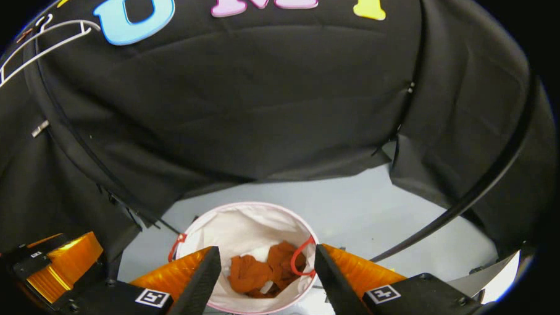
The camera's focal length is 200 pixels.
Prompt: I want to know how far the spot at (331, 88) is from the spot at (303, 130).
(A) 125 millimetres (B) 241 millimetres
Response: B

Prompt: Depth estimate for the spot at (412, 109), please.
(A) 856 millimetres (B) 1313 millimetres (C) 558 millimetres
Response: A

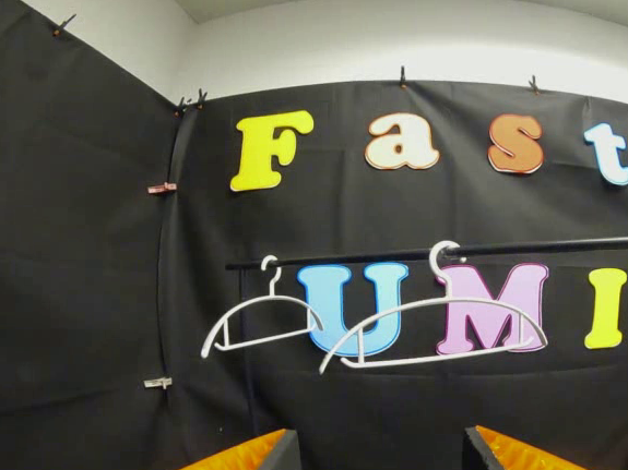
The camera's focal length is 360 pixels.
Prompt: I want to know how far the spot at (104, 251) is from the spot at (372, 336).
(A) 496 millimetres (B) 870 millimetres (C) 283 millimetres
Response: B

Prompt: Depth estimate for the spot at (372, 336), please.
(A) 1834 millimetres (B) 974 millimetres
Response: B

